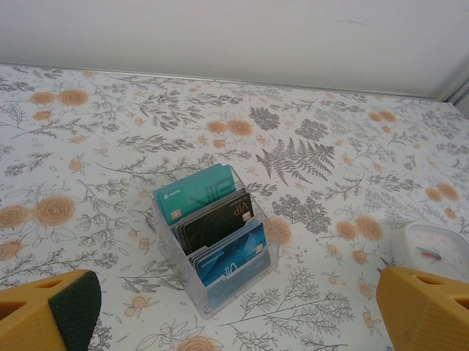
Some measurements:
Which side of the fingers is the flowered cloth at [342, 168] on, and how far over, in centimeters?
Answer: Right by 18cm
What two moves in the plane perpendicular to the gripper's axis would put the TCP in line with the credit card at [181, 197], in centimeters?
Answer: Left by 6cm, then down by 8cm
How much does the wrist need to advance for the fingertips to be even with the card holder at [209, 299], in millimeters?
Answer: 128mm
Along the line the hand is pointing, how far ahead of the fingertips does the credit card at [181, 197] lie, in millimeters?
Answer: 188mm
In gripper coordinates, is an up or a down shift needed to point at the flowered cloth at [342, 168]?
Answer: Down
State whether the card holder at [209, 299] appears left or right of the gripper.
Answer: Left
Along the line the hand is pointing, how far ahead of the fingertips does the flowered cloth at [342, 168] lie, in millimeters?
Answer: 373mm
